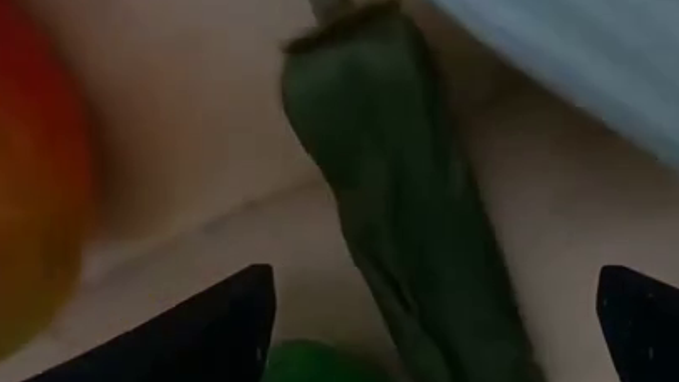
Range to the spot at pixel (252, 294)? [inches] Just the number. 3.7
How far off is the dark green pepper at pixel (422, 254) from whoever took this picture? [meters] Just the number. 0.114
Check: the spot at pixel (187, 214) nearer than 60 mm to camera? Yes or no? no
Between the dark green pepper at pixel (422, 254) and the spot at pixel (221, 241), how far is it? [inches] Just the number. 2.3
